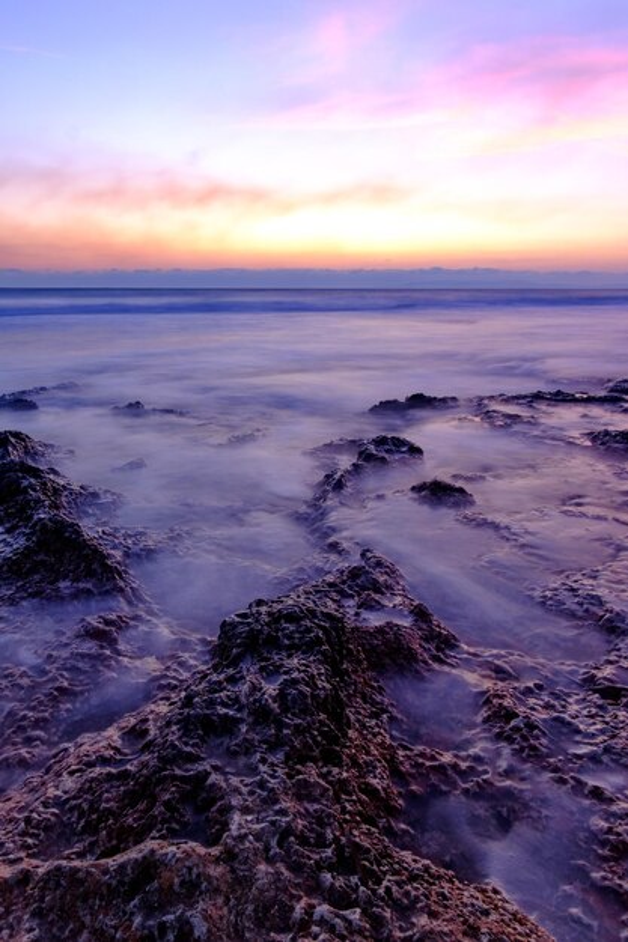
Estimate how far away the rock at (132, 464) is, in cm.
652.0
